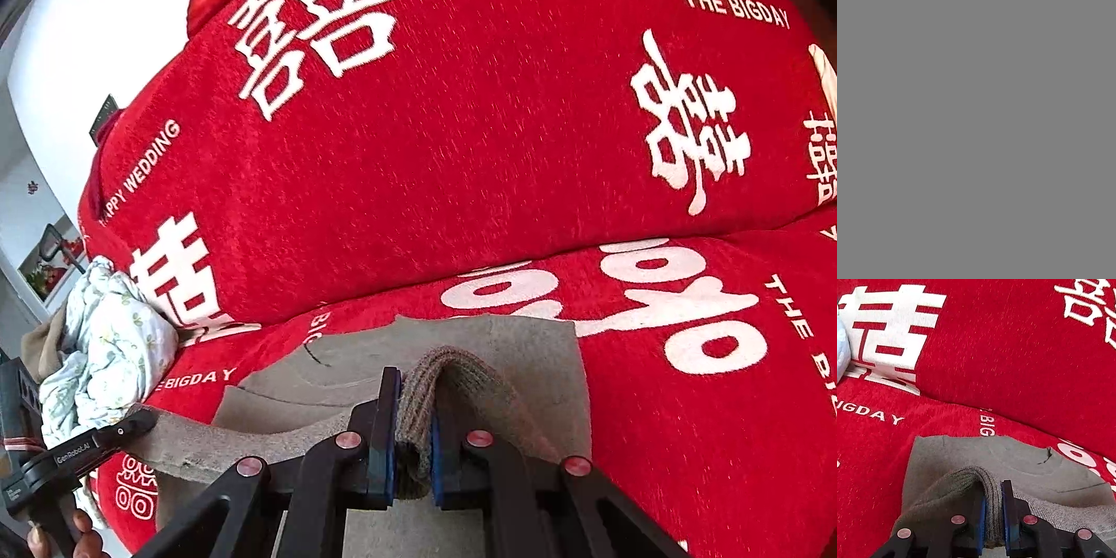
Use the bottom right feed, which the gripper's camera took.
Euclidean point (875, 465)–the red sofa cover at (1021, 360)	337 mm.
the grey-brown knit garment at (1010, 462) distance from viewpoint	310 mm.
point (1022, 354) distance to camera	334 mm.
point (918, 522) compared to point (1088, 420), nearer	Point (918, 522).
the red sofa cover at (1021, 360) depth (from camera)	338 mm.
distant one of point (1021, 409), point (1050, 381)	Point (1021, 409).
